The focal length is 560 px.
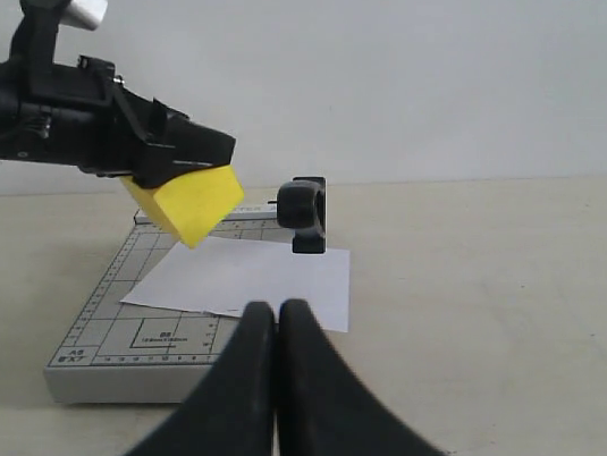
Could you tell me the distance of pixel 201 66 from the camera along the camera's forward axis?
649 millimetres

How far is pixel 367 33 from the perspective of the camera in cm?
61.8

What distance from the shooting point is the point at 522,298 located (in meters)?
0.486

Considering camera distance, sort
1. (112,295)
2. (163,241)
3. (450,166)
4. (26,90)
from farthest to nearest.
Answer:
(450,166) → (163,241) → (112,295) → (26,90)

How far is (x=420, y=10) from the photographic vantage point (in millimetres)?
603

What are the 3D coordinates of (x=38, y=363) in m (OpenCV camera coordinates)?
(-0.213, 0.108, 0.451)

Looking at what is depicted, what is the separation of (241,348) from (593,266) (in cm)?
50.6

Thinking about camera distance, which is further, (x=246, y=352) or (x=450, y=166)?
(x=450, y=166)

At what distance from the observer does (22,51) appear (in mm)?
325

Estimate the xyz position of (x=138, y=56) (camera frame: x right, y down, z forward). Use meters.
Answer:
(-0.195, -0.204, 0.647)

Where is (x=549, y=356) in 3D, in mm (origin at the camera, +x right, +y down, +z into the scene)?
(178, 93, 426)

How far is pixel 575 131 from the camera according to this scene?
663 millimetres

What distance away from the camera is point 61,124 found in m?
0.333

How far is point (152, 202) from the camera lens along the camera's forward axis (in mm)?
397

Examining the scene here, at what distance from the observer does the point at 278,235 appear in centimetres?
52.9

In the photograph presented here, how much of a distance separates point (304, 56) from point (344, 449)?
61.0 centimetres

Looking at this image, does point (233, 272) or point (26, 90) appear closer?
point (26, 90)

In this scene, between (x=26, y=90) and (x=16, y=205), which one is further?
(x=16, y=205)

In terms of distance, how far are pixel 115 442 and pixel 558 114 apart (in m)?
0.570

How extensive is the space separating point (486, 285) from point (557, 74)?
283 mm

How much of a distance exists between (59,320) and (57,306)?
2.4 centimetres

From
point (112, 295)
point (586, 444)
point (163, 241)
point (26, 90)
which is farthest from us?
point (163, 241)

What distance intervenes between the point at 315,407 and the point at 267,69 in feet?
1.990
